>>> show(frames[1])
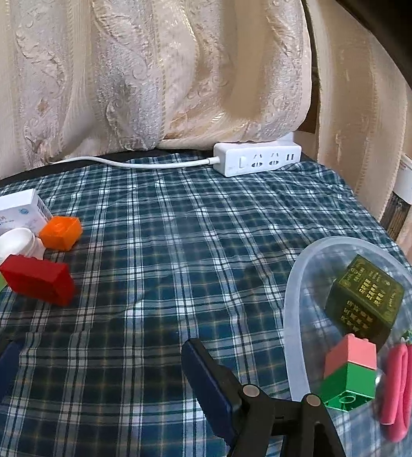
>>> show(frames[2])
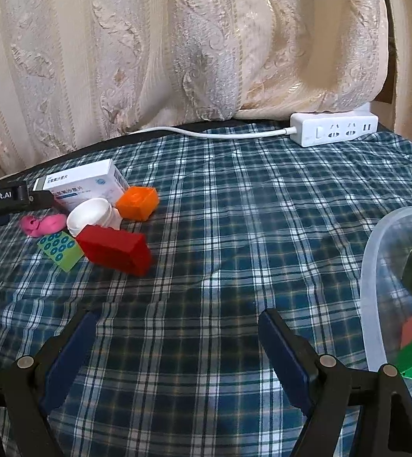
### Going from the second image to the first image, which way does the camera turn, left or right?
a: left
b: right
b

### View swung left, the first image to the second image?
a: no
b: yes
b

